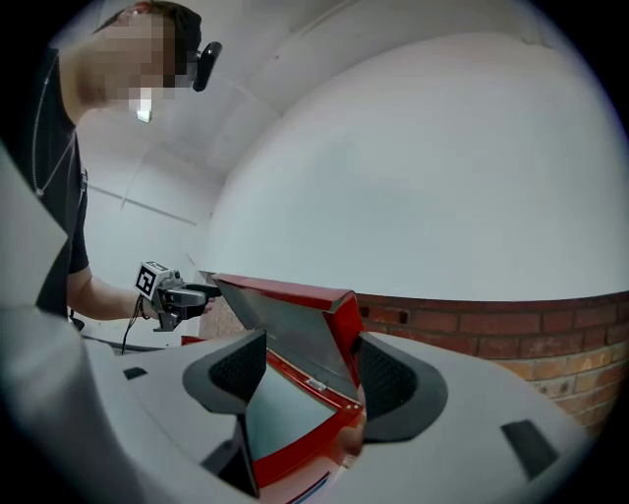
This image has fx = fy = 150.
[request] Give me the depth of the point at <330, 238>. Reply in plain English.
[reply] Close to 16.8 inches.
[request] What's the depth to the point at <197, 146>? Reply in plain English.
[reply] Approximately 65.7 inches.
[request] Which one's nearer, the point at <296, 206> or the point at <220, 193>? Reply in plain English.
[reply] I'd say the point at <296, 206>.
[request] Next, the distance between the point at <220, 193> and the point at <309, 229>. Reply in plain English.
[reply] Approximately 101.4 inches.
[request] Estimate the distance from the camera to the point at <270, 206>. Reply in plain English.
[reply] Close to 29.2 inches.
